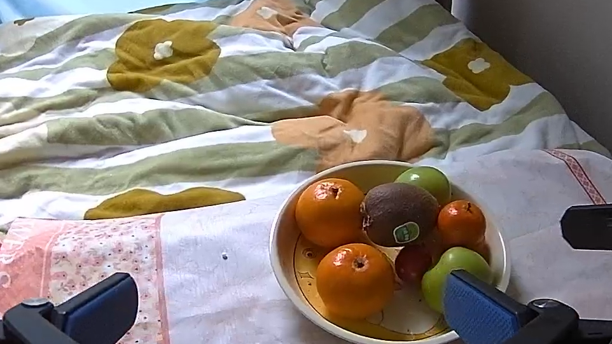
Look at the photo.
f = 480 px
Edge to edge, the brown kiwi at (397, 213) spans 6.1 centimetres.
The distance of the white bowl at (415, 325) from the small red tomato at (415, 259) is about 5.3 centimetres.
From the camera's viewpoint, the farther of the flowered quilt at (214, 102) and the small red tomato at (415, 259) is the flowered quilt.
